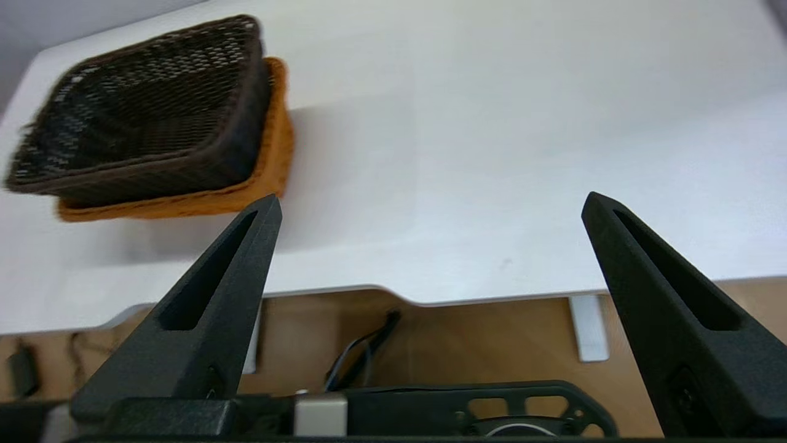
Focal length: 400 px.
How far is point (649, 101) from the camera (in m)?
0.43
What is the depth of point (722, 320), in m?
0.08
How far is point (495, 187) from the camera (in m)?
0.43
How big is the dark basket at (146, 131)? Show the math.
Physical size ≈ 29.6 cm
Edges: (18, 148), (270, 93)
Size in the image = √((270 - 18)² + (148 - 93)²) = 258 px
